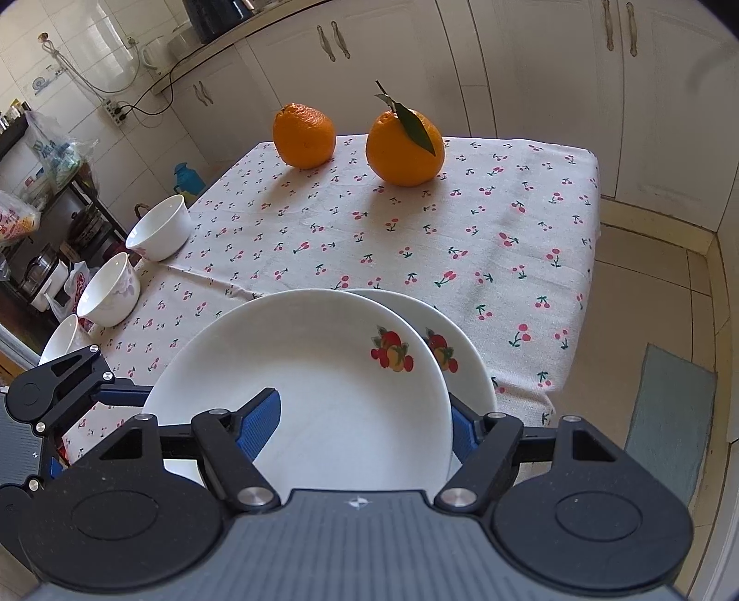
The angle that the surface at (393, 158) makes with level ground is 83°.
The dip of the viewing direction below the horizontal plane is 48°.
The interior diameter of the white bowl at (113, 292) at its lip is 4.1 inches.
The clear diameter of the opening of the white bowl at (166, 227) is 4.0 inches.
